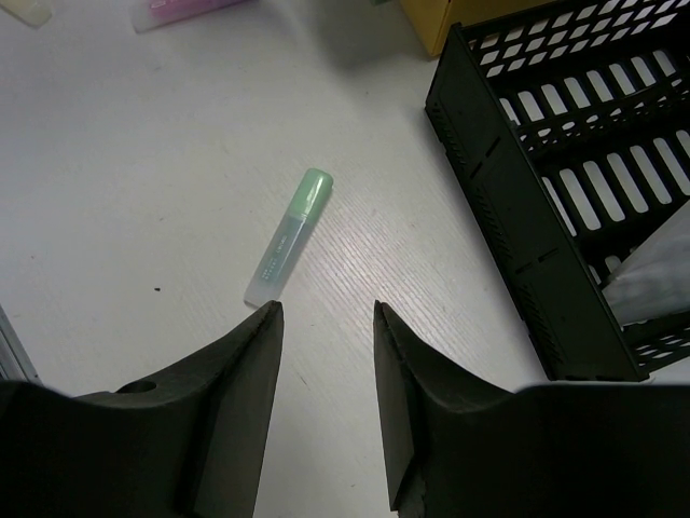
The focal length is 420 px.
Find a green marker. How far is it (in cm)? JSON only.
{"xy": [307, 204], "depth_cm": 33.3}
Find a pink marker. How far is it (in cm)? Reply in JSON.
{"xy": [166, 15], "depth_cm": 38.3}
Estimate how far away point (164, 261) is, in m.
0.333
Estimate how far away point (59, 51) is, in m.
0.379
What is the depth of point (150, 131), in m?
0.362
